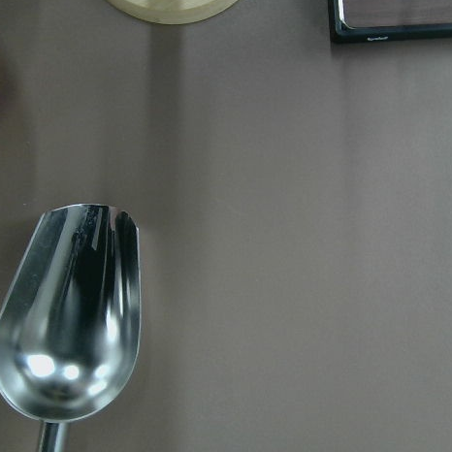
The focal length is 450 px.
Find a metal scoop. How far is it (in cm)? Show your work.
Pixel: (67, 316)
Edge pixels: (36, 419), (117, 211)
Size in the image = sqrt((117 - 36)^2 + (419 - 211)^2) = 223 px
Physical size ≈ 14.7 cm
Depth = focal length * physical size / size in the image = 450 * 14.7 / 223 = 29.7 cm
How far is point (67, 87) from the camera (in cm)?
33.8
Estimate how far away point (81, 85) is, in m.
0.34
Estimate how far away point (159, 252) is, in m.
0.34
